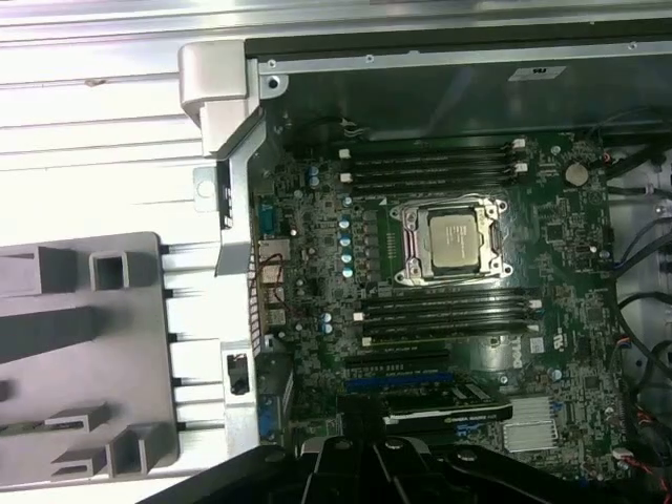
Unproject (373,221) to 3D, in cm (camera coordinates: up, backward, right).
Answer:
(3.2, -35.4, 3.3)

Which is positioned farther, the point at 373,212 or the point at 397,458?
the point at 373,212

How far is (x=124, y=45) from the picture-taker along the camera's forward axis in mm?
379

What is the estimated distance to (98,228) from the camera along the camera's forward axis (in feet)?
1.22

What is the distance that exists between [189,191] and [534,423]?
361mm

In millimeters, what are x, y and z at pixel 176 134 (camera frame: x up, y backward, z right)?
(112, -377, -143)

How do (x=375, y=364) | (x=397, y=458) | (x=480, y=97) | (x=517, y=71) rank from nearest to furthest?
(x=397, y=458)
(x=517, y=71)
(x=480, y=97)
(x=375, y=364)

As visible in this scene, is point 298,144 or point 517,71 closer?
point 517,71

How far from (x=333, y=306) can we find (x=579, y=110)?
0.809 feet

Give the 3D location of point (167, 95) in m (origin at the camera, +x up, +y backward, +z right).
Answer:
(0.149, -0.378, -0.153)

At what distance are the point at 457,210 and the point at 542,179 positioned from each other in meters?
0.08

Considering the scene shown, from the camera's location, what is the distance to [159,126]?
377 millimetres

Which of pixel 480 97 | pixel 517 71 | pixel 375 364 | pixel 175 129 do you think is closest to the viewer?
pixel 517 71

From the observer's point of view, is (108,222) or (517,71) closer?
(517,71)

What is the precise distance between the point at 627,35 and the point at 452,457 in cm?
23.4

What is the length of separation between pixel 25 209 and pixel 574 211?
1.612ft

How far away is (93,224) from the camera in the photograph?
373 mm

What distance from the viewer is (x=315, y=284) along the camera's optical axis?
0.35 meters

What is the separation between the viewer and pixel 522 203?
362 mm

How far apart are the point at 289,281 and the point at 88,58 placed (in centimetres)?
27.9

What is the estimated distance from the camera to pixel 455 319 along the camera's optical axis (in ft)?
1.17

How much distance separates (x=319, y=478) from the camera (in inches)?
3.80

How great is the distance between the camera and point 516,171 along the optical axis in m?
0.35
